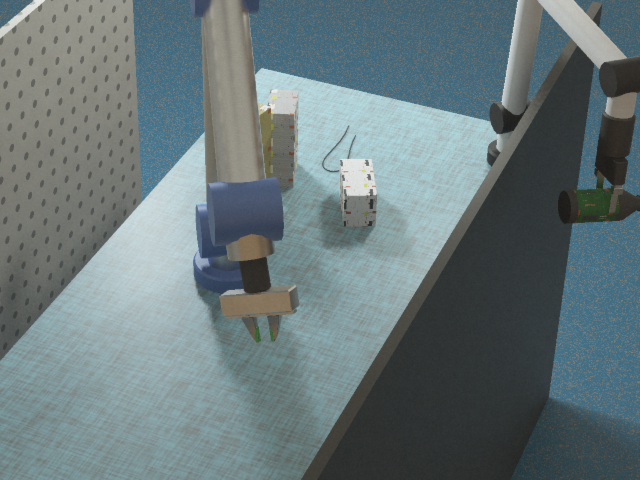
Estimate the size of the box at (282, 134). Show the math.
Physical size ≈ 19.2 cm
Opposite edges: (281, 186), (283, 90)
Size in the image = √((283 − 281)² + (186 − 90)²) = 96 px
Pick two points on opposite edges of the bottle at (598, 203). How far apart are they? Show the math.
Physical size ≈ 5.8 cm
Opposite edges: (598, 189), (599, 221)
Size in the image = √((599 − 598)² + (221 − 189)²) = 32 px
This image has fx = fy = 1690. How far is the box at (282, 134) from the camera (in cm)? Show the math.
Distance = focal length × physical size ÷ size in the image = 1690 × 19.2 ÷ 96 = 338.0 cm
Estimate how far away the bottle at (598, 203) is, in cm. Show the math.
Distance = focal length × physical size ÷ size in the image = 1690 × 5.8 ÷ 32 = 306.3 cm
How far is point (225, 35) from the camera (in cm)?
275.1
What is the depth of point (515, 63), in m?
3.315
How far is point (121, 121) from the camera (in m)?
3.931
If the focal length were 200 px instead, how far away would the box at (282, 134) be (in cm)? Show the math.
Distance = focal length × physical size ÷ size in the image = 200 × 19.2 ÷ 96 = 40.0 cm
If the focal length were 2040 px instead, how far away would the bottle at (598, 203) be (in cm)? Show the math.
Distance = focal length × physical size ÷ size in the image = 2040 × 5.8 ÷ 32 = 369.8 cm
